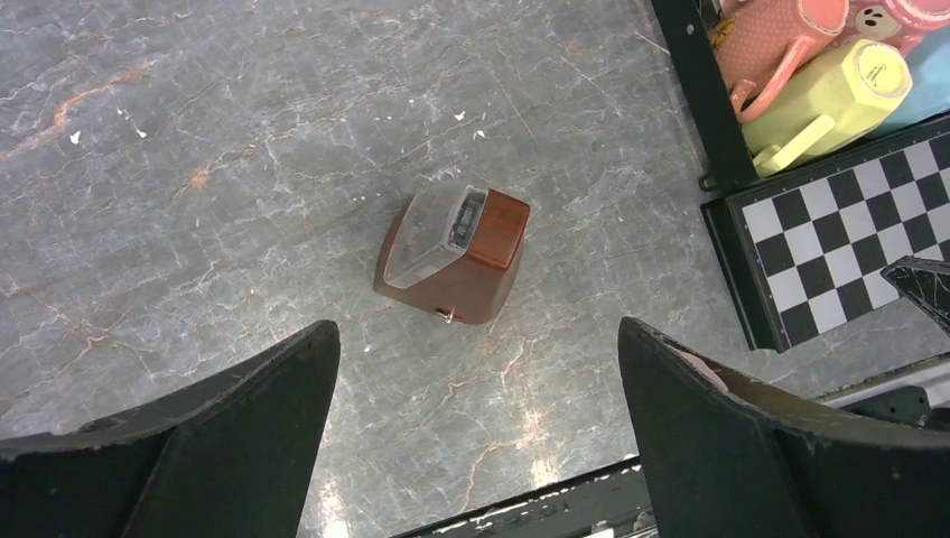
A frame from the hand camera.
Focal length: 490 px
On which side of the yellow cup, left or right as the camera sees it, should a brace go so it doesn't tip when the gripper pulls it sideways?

left

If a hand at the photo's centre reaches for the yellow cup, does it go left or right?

right

